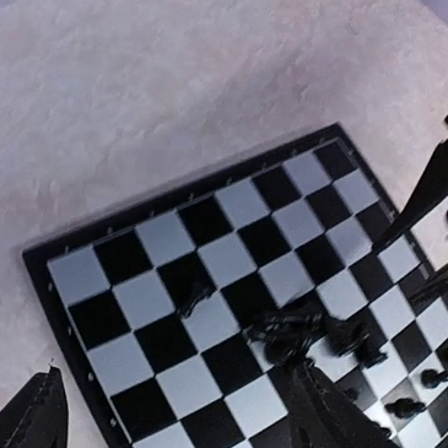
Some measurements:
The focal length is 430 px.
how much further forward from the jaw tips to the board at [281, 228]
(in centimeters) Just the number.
19.7

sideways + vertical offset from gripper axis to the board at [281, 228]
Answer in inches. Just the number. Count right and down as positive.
(3.1, 3.2)

